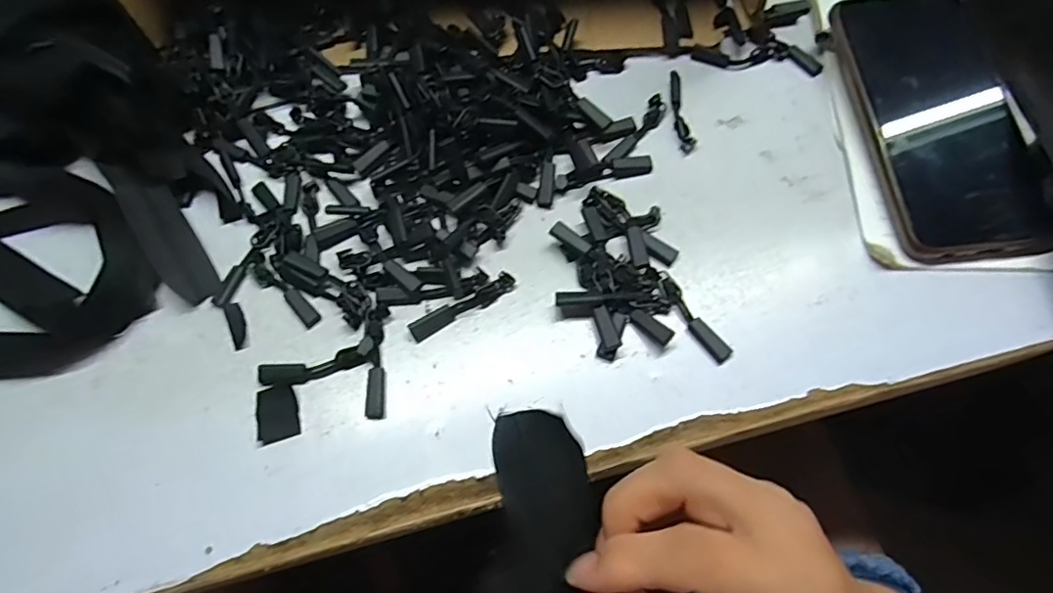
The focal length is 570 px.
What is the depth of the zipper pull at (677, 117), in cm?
33.6
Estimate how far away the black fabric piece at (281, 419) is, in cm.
27.4
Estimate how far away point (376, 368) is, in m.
0.277
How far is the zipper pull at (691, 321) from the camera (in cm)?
28.4
